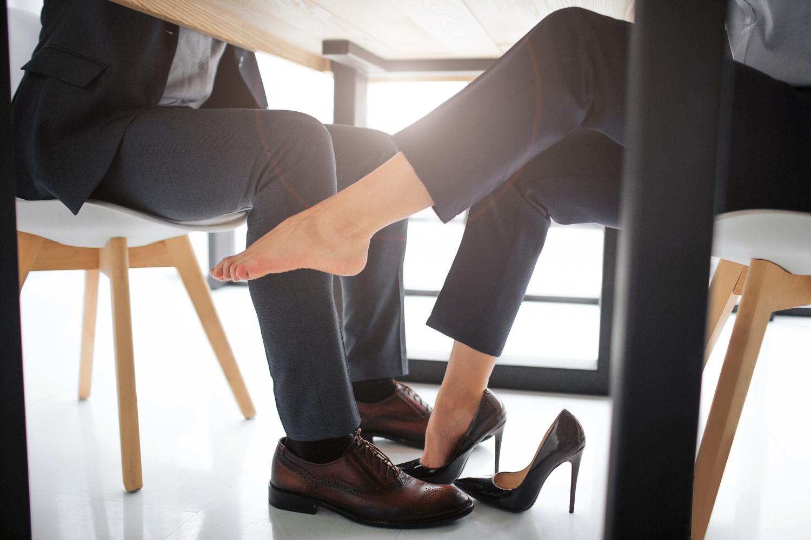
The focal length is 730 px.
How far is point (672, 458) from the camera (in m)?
0.59
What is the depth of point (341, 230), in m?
0.86
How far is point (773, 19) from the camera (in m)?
0.95
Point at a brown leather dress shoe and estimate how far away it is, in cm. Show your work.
Pixel: (363, 490)
Endpoints: (271, 473), (472, 507)
Size in the image = sqrt((472 - 271)^2 + (507 - 473)^2) = 204 px
Physical size: about 28.0 cm
Distance from the camera = focal length * physical size / size in the image = 730 * 28.0 / 204 = 100.2 cm
